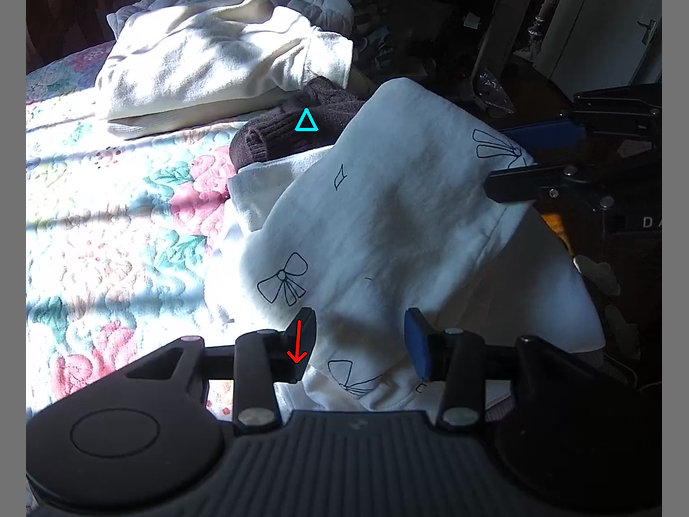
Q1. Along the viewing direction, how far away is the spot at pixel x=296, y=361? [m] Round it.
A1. Looks like 0.10 m.

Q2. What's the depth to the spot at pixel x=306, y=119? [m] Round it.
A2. It's 0.36 m away.

